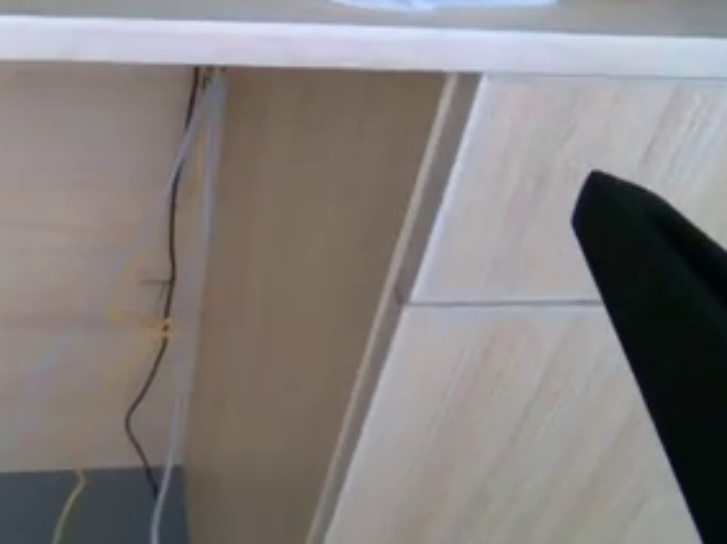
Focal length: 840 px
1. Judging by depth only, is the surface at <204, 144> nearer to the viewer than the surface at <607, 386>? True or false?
false
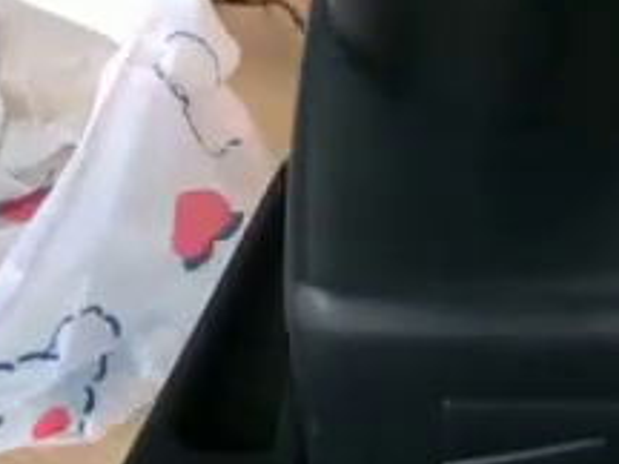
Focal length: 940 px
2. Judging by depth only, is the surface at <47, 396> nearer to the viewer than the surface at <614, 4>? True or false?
false
